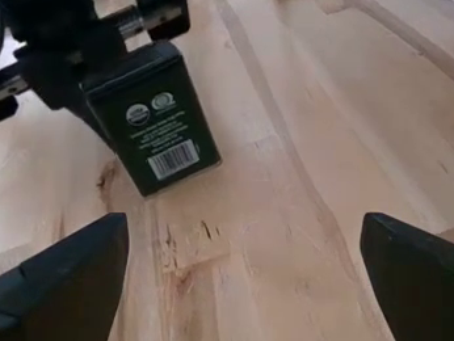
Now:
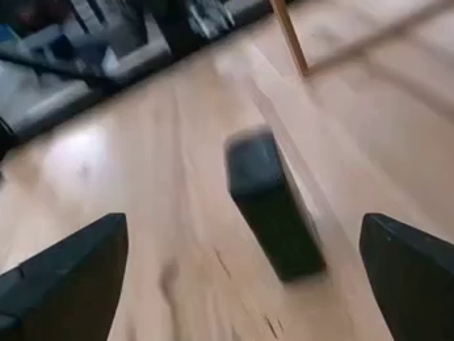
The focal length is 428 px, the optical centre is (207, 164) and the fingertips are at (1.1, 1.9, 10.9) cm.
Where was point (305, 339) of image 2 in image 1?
[239, 242]
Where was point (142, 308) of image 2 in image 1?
[77, 207]
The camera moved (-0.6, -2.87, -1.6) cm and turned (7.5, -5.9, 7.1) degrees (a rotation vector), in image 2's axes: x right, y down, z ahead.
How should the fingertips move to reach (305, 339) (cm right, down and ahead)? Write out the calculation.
Same point in image 1: (239, 242)
Lens distortion: small
Corrected for the turn = (239, 242) rotated by (-7.5, 5.9, -7.1) degrees = (299, 295)
Parallax in y = 295 - 339 = -44 px
Pixels from centre = 295 - 164 = 131 px
Depth = (focal length * move down - pixels from centre * move ahead) / parallax = (428 * (-2.87) - 131 * (-1.6)) / (-44) = (-1228.36 - (-209.6)) / (-44) = -1018.76 / (-44) = 23.2 cm
Right of the camera = (x - centre x) * depth / focal length = (305 - 207) * 23.2 / 428 = 5.3 cm
Down from the camera = (y - centre y) * depth / focal length = (339 - 164) * 23.2 / 428 = 9.5 cm
From the fingertips = (right, down, depth) - fingertips = (5.3, 9.5, 23.2) - (1.1, 1.9, 10.9) = (4.2, 7.6, 12.3) cm
Would the fingertips close on that exact spot? no
